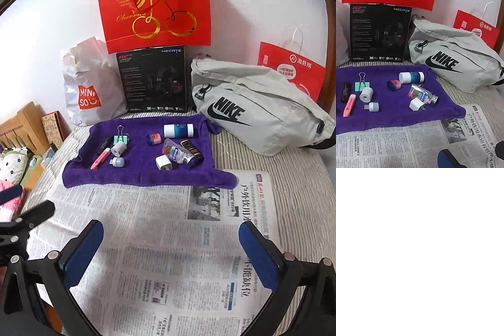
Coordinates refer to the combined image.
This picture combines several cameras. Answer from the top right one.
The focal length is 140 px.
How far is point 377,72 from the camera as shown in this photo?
1.419 feet

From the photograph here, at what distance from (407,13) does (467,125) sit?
0.410m

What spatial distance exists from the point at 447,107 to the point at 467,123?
92mm

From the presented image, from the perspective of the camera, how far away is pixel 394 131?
296mm

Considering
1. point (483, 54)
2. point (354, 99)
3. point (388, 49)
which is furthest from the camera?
point (388, 49)

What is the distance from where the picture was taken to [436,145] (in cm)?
29.6

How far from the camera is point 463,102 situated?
0.465 meters

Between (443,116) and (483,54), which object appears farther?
(483,54)

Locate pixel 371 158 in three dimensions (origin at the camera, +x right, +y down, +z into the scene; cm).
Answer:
(-8.9, 14.5, 22.5)

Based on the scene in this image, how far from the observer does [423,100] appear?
14.83 inches

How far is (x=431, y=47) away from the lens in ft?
1.698

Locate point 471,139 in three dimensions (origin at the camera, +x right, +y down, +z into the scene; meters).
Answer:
(0.150, 0.140, 0.338)

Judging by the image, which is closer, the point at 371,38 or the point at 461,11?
the point at 371,38

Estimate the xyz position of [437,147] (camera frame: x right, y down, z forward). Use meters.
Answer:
(0.045, 0.142, 0.291)

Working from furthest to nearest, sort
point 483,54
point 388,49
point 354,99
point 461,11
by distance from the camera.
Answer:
point 461,11 → point 388,49 → point 483,54 → point 354,99

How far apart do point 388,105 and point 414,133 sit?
0.335 feet

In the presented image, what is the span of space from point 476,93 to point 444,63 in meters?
0.190

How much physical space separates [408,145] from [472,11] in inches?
27.52

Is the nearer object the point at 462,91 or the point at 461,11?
the point at 462,91

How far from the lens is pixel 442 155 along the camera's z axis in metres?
0.102

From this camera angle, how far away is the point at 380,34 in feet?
1.521

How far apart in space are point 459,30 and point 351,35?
0.393 metres
